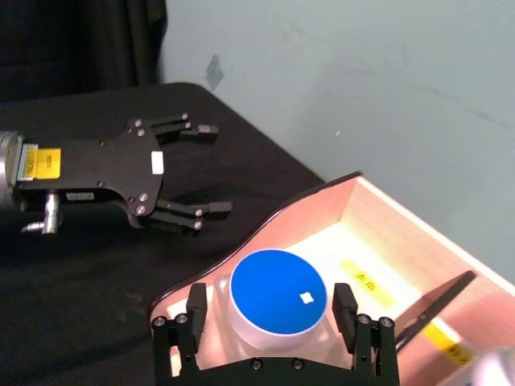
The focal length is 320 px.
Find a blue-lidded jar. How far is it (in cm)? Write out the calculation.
Location: (278, 293)
Edge pixels: (228, 299), (327, 299)
Size in the image = 327 - 228 = 99 px
Real size ≈ 4.7 cm
Depth = focal length × real size / size in the image = 320 × 4.7 / 99 = 15.2 cm
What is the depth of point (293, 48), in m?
0.471
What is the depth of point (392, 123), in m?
0.382
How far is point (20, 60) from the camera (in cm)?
66.9
